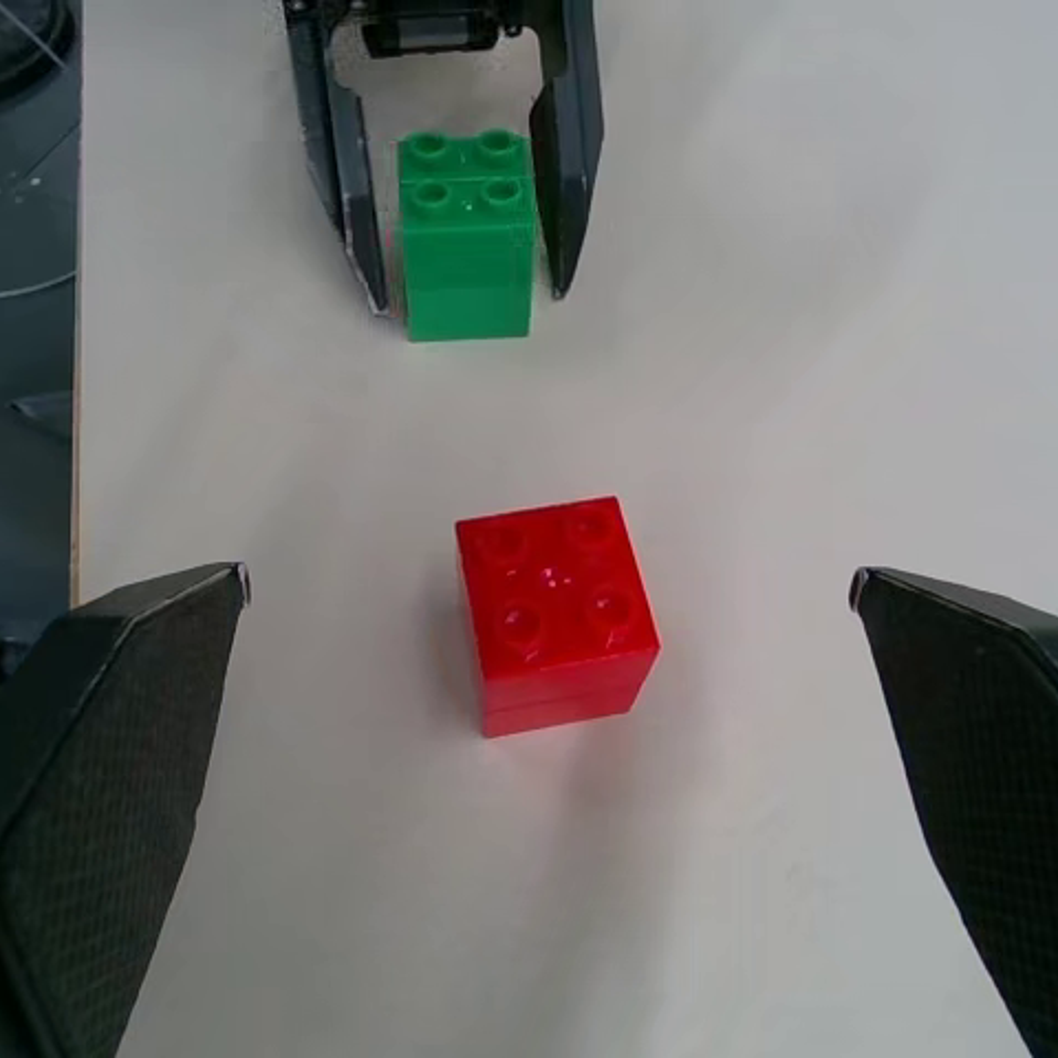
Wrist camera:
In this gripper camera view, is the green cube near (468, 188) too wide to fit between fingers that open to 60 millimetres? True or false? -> False.
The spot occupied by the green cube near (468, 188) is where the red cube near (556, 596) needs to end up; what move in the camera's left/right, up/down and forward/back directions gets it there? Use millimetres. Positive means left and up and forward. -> (16, 86, 48)
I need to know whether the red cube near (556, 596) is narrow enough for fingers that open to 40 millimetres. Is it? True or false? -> True.
